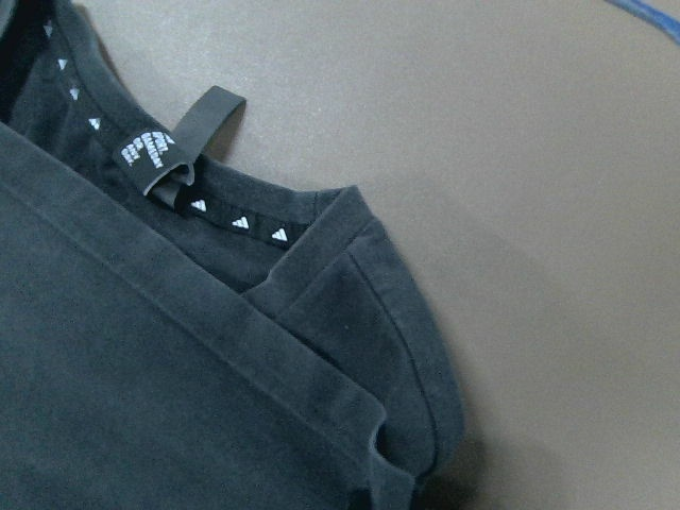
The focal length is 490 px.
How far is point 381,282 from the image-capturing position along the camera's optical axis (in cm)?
18.4

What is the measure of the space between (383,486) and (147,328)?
0.344 ft

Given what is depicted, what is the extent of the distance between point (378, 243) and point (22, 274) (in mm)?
145

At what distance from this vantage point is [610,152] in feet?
0.612

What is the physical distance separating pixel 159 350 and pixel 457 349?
0.113 m

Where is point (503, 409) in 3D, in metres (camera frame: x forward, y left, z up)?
(0.178, -0.059, -0.057)

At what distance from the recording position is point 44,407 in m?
0.190

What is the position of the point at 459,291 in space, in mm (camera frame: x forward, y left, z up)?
(187, -45, -15)

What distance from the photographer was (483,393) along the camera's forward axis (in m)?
0.180

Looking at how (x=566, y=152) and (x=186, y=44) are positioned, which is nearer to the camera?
(x=566, y=152)

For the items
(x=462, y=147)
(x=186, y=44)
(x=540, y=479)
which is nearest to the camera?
(x=540, y=479)

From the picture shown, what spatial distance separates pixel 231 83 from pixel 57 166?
0.262 ft

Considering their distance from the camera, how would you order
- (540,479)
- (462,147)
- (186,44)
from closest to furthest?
1. (540,479)
2. (462,147)
3. (186,44)

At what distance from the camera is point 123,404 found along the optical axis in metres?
0.186

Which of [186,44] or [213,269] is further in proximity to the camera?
[186,44]

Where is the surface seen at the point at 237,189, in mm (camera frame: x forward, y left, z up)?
(202, 43, 26)

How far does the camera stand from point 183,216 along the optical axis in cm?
20.6

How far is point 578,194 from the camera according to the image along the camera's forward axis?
0.186 metres

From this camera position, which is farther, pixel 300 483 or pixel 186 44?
pixel 186 44

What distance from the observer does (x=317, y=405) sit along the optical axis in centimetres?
17.6

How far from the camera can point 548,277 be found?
0.600 feet

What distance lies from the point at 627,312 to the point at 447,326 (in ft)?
0.210

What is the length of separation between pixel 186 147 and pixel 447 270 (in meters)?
0.121
